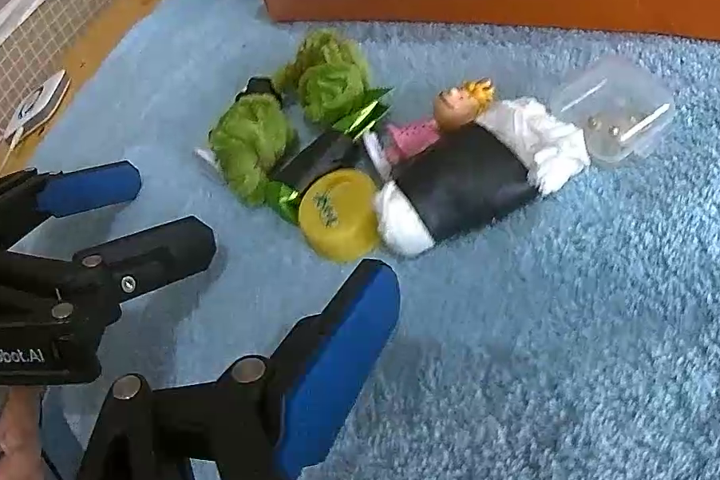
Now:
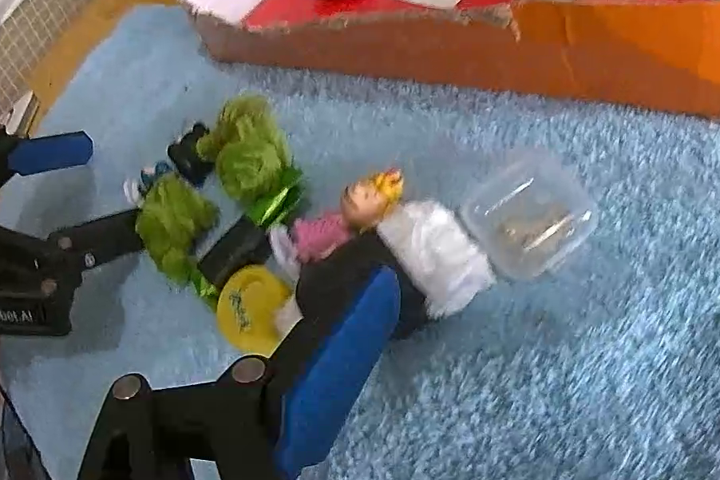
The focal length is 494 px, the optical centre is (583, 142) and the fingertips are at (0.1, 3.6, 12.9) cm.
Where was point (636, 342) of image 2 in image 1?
out of view
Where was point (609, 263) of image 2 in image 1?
[686, 149]
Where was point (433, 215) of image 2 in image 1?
[529, 106]
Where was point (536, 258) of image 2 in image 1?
[623, 142]
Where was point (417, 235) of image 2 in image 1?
[518, 118]
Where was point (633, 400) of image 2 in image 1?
out of view
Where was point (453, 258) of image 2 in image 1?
[555, 132]
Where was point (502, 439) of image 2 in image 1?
[605, 302]
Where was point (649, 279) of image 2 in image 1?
out of view
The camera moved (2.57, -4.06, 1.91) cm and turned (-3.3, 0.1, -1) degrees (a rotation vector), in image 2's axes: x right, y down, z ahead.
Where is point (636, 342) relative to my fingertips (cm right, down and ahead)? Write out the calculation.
Match in image 1: out of view, so can't triangulate
Depth ~ 12.7 cm
Right of the camera ~ 1.5 cm
Down from the camera ~ 5.5 cm
From the fingertips = (right, down, depth) - fingertips = (1.5, 5.5, 12.7) - (0.1, 3.6, 12.9) = (1.4, 1.9, -0.2) cm
Would closing now pinch that exact spot? maybe
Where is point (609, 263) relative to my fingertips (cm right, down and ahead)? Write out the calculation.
Match in image 1: (686, 149)
Lens distortion: small
With the camera's turn undone = (686, 149) rotated by (3.3, -0.1, 1) degrees = (685, 122)
Disparity in y = 122 - 263 = -141 px
Pixels from centre = 122 - 142 = -20 px
Depth = (focal length * move down - pixels from centre * move ahead) / disparity = (494 * (-4.06) - (-20) * 1.91) / (-141) = (-2005.64 - (-38.2)) / (-141) = -1967.44 / (-141) = 14.0 cm
Right of the camera = (x - centre x) * depth / focal length = (609 - 583) * 14.0 / 494 = 0.7 cm
Down from the camera = (y - centre y) * depth / focal length = (263 - 142) * 14.0 / 494 = 3.4 cm
From the fingertips = (right, down, depth) - fingertips = (0.7, 3.4, 14.0) - (0.1, 3.6, 12.9) = (0.6, -0.2, 1.1) cm
Would closing now pinch that exact spot? maybe
